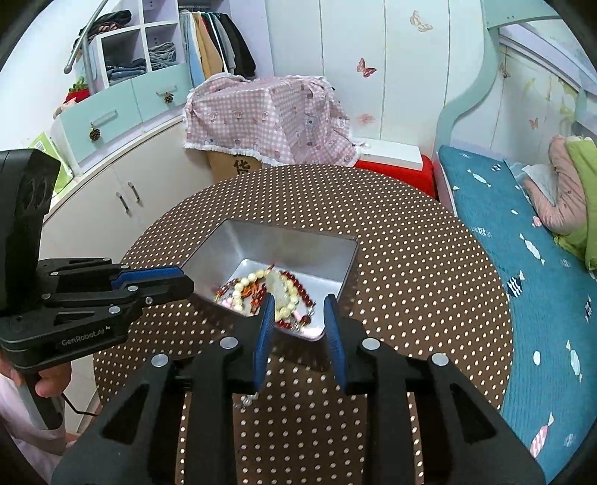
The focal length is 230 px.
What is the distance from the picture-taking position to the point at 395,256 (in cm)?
26.9

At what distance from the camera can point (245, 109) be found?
834 millimetres

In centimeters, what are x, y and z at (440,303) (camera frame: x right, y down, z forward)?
(15.7, 6.7, 21.3)

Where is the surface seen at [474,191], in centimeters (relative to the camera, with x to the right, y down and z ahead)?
(83.8, -24.7, 84.1)

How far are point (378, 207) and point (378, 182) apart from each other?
80mm

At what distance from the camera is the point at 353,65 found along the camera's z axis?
108.9 cm

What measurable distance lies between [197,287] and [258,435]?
0.507 feet

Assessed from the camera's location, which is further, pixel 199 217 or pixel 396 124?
pixel 396 124

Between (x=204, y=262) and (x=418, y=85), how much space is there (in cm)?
151.6

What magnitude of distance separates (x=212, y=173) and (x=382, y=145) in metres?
1.048

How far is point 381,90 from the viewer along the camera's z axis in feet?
3.759

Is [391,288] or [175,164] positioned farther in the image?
[175,164]

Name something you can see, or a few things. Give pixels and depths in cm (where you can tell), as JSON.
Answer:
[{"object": "pink checked cloth", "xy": [269, 111], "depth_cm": 79.8}, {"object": "box", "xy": [238, 246], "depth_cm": 26.4}, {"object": "blue bed", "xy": [522, 243]}]

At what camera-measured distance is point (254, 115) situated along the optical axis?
2.751 feet

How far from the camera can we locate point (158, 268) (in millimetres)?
158

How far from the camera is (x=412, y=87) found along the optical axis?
41.27 inches

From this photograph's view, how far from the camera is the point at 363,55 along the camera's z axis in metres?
1.015
